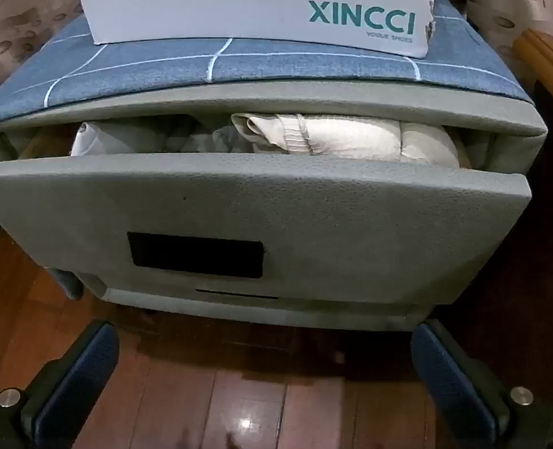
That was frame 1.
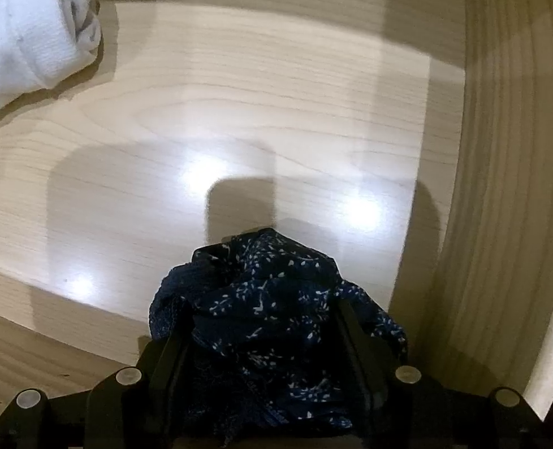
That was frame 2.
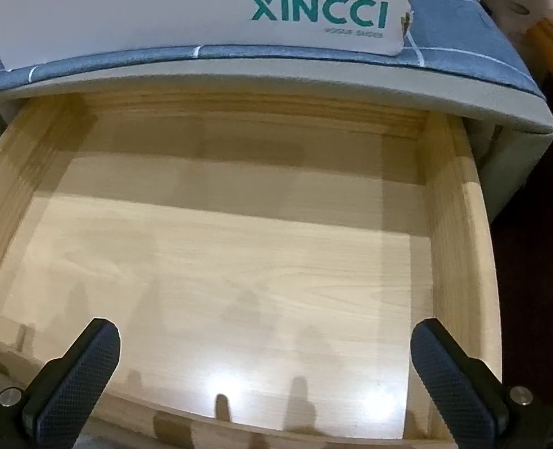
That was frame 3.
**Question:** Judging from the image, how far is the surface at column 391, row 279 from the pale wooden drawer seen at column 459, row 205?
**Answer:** 7.7 centimeters.

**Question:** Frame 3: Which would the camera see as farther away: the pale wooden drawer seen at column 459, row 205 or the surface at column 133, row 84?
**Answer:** The pale wooden drawer seen at column 459, row 205.

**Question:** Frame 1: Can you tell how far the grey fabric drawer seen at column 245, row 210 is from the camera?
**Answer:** 20.2 centimeters.

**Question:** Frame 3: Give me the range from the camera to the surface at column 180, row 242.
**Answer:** 27.5 centimeters.

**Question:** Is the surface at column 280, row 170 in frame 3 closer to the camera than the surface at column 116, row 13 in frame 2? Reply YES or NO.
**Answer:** NO.

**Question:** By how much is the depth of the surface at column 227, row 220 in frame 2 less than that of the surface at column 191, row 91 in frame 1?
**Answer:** 8.4 centimeters.

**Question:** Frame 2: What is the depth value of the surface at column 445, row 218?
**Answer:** 12.2 centimeters.

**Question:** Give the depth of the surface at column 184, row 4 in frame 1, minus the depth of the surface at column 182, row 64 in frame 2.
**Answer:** 10.6 centimeters.

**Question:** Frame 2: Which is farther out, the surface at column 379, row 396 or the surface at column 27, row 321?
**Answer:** The surface at column 27, row 321.

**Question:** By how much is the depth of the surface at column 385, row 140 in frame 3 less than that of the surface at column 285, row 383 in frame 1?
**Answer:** 17.4 centimeters.

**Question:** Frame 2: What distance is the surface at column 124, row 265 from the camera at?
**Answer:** 11.6 centimeters.

